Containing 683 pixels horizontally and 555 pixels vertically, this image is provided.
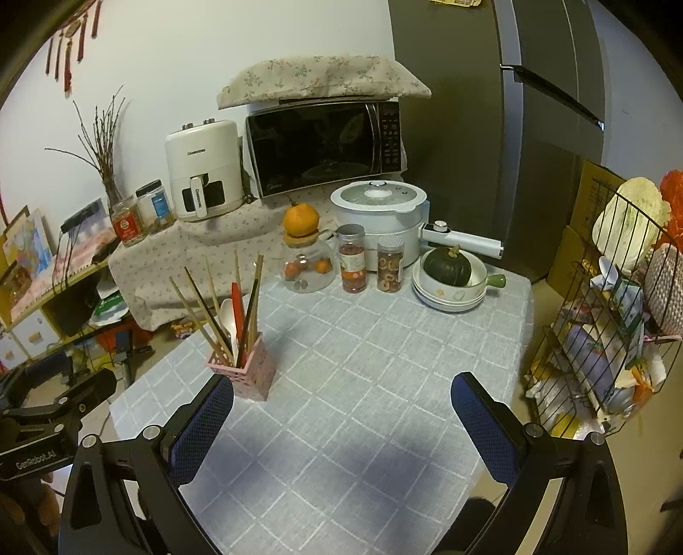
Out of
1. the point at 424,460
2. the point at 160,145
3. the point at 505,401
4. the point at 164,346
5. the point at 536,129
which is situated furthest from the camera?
the point at 164,346

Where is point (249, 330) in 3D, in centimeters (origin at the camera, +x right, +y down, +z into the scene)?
(-13.8, 4.5, 36.9)

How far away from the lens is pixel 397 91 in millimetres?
559

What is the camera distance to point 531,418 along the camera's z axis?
1.742 ft

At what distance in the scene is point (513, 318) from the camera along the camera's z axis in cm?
48.8

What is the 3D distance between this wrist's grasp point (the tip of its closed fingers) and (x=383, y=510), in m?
0.28

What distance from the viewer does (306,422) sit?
375mm

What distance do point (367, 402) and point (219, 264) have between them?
24.82 inches

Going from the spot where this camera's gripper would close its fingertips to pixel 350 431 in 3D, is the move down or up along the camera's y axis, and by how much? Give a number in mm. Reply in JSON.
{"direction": "down", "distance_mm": 161}

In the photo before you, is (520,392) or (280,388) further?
(520,392)

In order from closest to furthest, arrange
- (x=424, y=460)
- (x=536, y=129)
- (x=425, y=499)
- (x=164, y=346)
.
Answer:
1. (x=425, y=499)
2. (x=424, y=460)
3. (x=536, y=129)
4. (x=164, y=346)

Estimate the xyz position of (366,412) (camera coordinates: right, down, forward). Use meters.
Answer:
(0.037, 0.175, 0.382)

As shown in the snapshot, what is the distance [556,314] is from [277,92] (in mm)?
1209

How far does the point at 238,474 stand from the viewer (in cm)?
30.7

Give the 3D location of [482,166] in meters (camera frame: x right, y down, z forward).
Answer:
(0.421, -0.404, 0.643)

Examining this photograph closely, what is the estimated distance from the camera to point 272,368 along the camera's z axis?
1.446ft

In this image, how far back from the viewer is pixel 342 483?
0.30 meters

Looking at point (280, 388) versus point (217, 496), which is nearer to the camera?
point (217, 496)

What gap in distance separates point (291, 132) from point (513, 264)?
0.81 meters

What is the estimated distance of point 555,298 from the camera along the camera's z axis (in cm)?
87.5

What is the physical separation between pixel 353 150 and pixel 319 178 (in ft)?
0.43

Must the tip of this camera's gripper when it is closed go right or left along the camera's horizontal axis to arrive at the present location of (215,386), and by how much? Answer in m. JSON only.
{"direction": "left", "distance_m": 0.051}

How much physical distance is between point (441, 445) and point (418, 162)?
3.202 feet

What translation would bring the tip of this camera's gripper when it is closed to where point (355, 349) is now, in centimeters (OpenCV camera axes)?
(2.2, 5.5, 35.2)

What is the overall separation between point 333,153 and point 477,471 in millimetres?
789

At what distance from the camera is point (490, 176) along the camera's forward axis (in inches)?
24.72

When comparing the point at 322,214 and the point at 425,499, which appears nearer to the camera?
the point at 425,499
